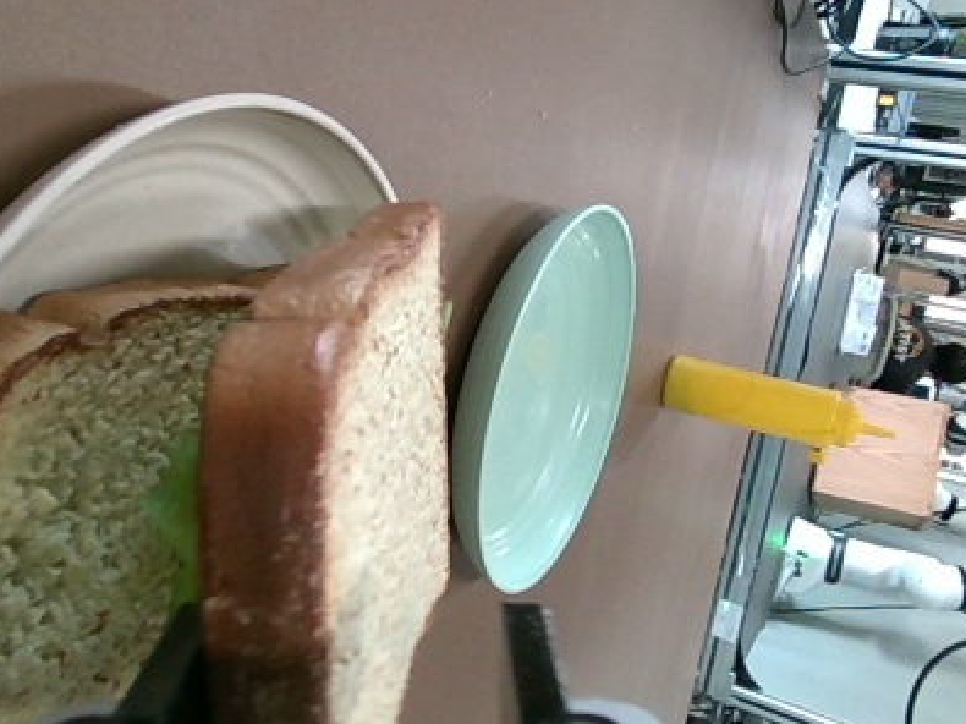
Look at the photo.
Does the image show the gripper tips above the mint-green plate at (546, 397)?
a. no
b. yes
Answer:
a.
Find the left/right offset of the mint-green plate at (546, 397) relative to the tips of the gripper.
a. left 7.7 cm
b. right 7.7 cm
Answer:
b.
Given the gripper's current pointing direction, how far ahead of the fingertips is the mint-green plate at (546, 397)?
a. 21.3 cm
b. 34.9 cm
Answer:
b.
